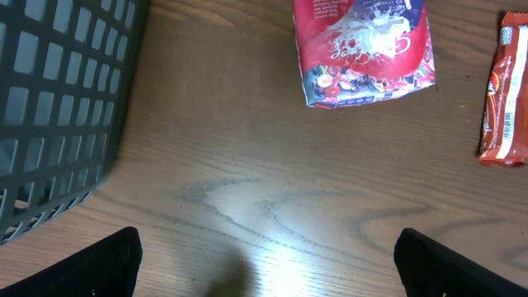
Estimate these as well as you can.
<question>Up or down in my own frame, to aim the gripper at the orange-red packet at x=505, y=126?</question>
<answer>Down.</answer>
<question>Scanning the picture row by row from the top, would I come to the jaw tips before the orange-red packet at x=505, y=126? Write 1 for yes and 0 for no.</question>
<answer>0.</answer>
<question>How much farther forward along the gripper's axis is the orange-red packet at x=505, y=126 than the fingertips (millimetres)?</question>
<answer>About 214 mm.</answer>
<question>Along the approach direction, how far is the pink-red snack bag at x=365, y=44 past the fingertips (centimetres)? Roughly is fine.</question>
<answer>About 21 cm.</answer>
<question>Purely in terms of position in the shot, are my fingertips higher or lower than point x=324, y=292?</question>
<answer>Higher.</answer>
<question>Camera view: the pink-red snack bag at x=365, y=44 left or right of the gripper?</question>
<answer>Right.</answer>
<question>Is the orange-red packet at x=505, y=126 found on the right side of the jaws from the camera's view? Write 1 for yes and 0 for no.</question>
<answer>1</answer>
